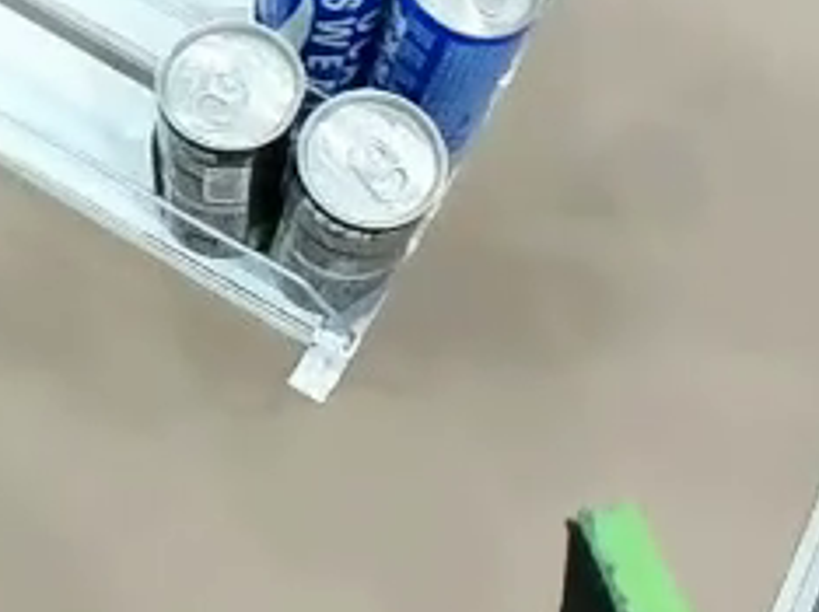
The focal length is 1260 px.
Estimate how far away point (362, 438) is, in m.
0.517
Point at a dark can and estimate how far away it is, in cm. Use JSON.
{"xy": [372, 155], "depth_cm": 43.4}
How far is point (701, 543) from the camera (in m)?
0.505
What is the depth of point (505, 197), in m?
0.566
